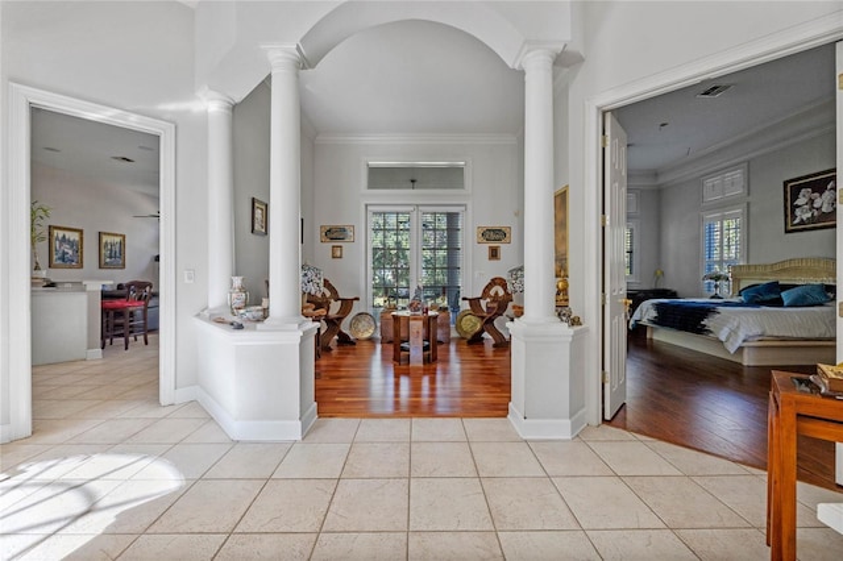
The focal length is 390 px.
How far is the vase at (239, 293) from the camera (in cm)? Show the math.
Edge pixels: (238, 276), (238, 315)
Actual size ~ 33.6 cm
Size in pixels = 315 - 276 = 39 px
Depth = focal length * actual size / size in pixels = 390 * 33.6 / 39 = 336.0 cm
